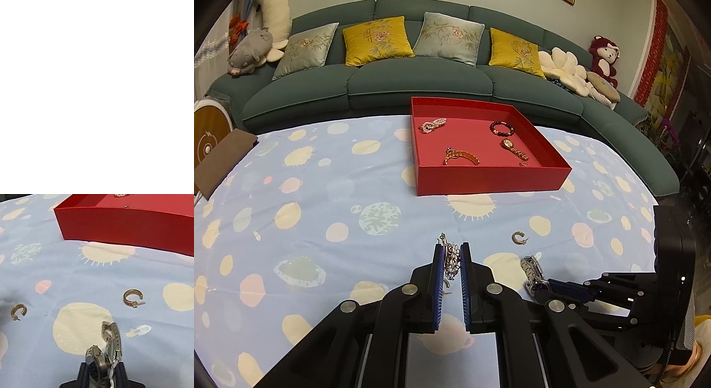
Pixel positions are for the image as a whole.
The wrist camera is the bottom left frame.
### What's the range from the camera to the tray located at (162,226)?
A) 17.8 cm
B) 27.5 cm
A

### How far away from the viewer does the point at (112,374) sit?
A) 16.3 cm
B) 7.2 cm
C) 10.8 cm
C

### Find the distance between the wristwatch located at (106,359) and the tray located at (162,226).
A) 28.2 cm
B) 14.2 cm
B

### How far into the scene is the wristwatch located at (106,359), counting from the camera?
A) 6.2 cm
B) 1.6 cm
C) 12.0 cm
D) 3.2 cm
C

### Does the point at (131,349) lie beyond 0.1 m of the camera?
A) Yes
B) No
A

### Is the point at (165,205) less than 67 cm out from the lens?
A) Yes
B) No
A

